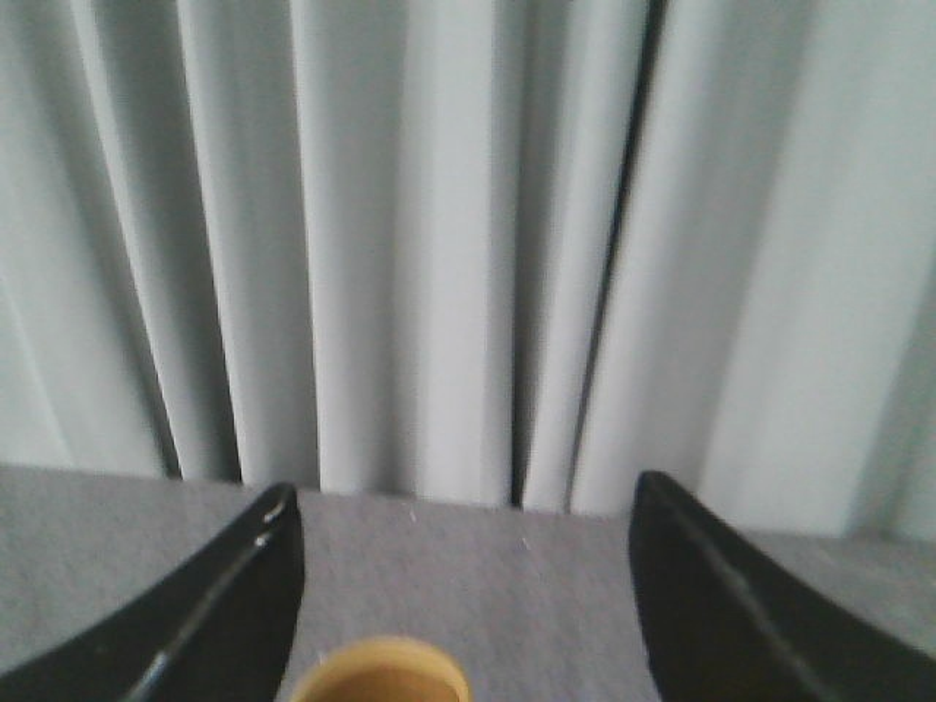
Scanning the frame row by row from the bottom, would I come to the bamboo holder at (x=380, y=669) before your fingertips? yes
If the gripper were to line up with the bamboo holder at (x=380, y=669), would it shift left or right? left
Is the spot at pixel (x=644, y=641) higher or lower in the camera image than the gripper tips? lower
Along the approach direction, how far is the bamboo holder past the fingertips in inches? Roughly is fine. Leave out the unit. 7
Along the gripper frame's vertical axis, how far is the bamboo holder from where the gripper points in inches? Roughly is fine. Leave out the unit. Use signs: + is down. +8
